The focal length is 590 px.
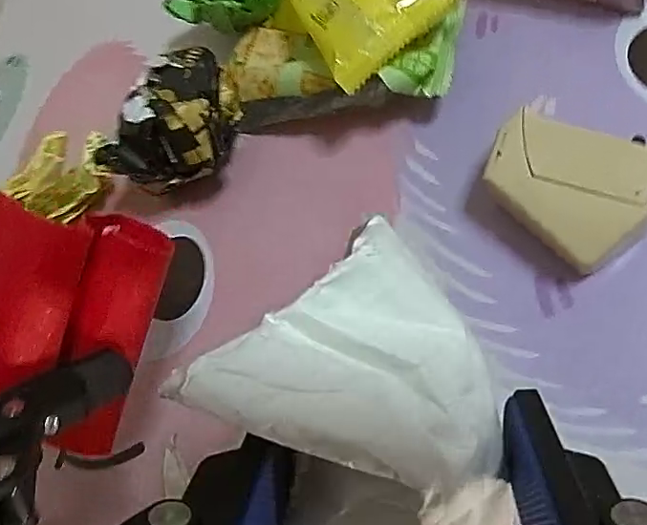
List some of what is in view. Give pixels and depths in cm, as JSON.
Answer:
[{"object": "crumpled white paper bag", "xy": [354, 372], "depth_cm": 11.1}]

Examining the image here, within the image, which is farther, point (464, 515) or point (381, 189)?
point (381, 189)

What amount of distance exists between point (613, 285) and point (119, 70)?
0.32 meters

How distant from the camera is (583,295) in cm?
20.0

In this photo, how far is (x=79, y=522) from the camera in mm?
274

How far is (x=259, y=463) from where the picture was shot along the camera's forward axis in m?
0.10

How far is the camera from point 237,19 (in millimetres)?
286

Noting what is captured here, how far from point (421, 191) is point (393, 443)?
0.15 m

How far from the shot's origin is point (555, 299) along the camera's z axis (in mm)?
204

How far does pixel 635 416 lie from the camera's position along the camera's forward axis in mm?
179

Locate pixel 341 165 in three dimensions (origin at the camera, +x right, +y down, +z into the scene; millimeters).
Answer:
(8, -43, 258)

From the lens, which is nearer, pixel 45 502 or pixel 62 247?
pixel 62 247

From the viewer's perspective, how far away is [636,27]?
0.716 feet

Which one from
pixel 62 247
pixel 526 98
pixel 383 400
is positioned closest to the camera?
pixel 383 400

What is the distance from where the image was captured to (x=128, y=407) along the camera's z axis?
27.9 cm

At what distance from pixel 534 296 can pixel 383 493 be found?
0.396 feet

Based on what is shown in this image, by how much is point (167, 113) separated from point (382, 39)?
0.10 m

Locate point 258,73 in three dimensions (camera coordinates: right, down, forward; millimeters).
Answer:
(-33, -90, 271)
